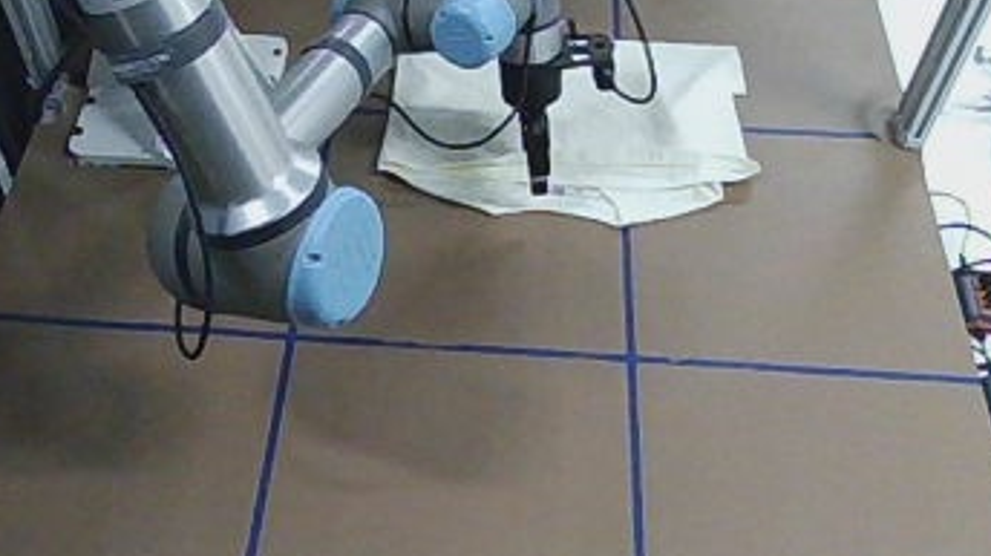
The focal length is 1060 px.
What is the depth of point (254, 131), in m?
0.777
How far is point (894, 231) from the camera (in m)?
1.349
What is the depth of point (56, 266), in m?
1.310
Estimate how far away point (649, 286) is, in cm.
130.1
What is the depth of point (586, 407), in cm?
119.5
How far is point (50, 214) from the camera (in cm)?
135.5
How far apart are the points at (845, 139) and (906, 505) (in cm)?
56.4
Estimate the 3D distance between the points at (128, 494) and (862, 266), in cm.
91.1
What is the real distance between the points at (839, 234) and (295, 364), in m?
0.703
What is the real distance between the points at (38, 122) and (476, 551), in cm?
88.5
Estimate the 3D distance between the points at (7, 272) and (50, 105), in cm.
29.3
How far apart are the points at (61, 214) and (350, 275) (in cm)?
66.0
